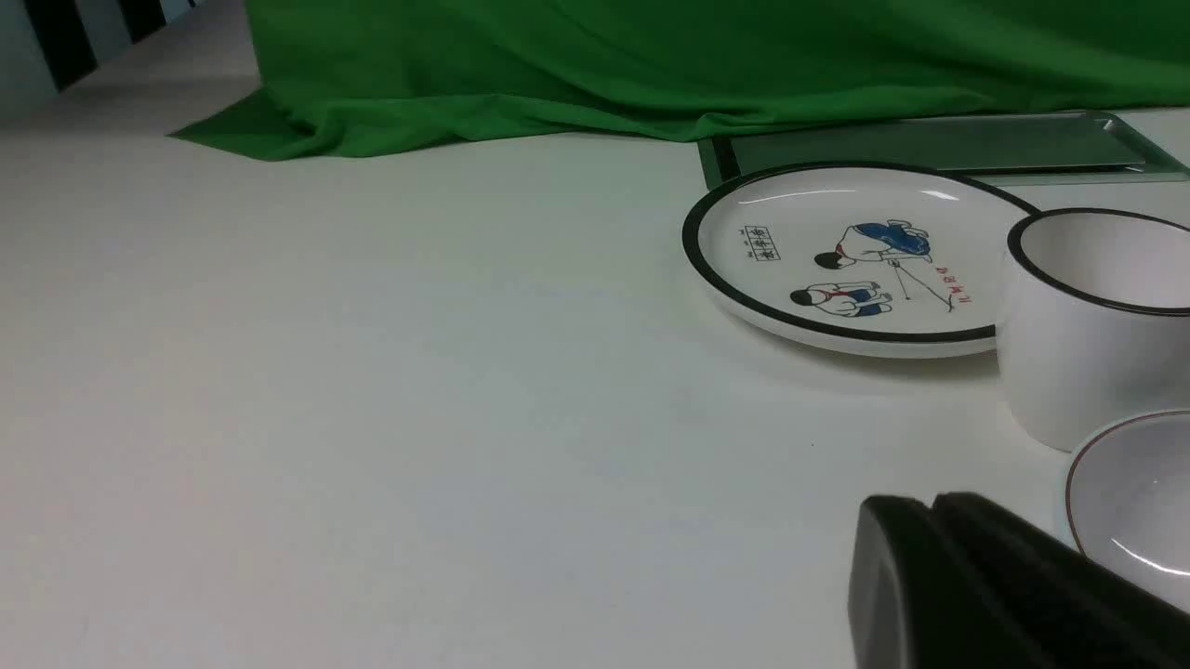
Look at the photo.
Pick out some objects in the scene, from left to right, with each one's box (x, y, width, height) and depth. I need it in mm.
green cloth: [178, 0, 1012, 160], 603 mm
white plate: [683, 164, 355, 194], 431 mm
green tray: [699, 112, 491, 77], 548 mm
white cup: [997, 208, 193, 244], 272 mm
white bowl: [1064, 409, 126, 202], 291 mm

